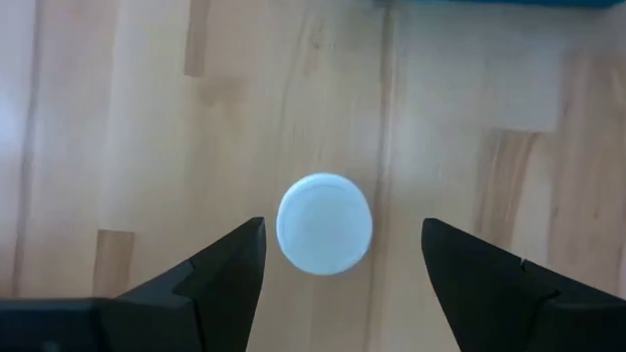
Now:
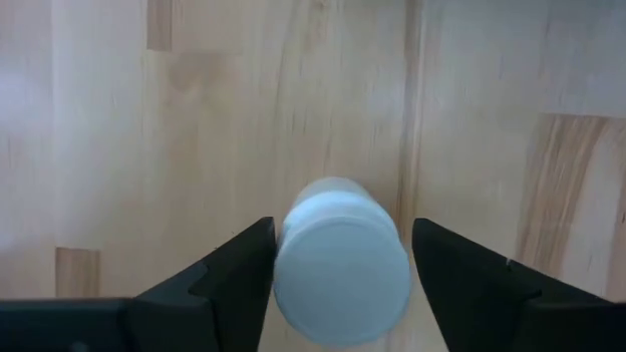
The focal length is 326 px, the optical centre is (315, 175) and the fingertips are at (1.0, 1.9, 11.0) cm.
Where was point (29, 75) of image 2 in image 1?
[90, 93]
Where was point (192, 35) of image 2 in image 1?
[218, 64]
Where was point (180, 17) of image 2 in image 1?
[211, 52]
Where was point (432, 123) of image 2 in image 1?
[402, 134]
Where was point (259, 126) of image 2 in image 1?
[267, 135]
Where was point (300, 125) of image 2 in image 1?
[299, 135]
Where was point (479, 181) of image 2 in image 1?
[440, 178]
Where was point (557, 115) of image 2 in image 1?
[499, 130]
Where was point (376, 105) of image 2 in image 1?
[358, 120]
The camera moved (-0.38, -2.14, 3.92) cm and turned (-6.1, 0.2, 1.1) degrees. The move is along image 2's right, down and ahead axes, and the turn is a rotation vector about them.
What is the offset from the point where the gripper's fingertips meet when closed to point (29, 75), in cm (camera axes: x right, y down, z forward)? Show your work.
Same point in image 1: (90, 93)
Lens distortion: small
Corrected for the turn = (90, 93) rotated by (6.1, -0.2, -1.1) degrees = (79, 59)
Parallax in x = 79 - 29 = 50 px
Pixels from centre = 79 - 315 = -236 px
Depth = (focal length * move right - pixels from centre * move ahead) / parallax = (326 * (-0.38) - (-236) * 3.92) / 50 = (-123.88 - (-925.12)) / 50 = 801.24 / 50 = 16.0 cm
Right of the camera ~ -14.3 cm
Down from the camera ~ -5.0 cm
From the fingertips = (right, down, depth) - fingertips = (-14.3, -5.0, 16.0) - (1.0, 1.9, 11.0) = (-15.3, -6.9, 5.0) cm
Between the fingers? no
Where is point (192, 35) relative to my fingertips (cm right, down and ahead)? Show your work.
Same point in image 1: (218, 64)
Lens distortion: small, but the point shifts too little to triangulate reliably
Depth by eye ~ 14.8 cm
Right of the camera = (x - centre x) * depth / focal length = (192 - 315) * 14.8 / 326 = -5.6 cm
Down from the camera = (y - centre y) * depth / focal length = (35 - 175) * 14.8 / 326 = -6.4 cm
From the fingertips = (right, down, depth) - fingertips = (-5.6, -6.4, 14.8) - (1.0, 1.9, 11.0) = (-6.6, -8.3, 3.8) cm
Between the fingers? no
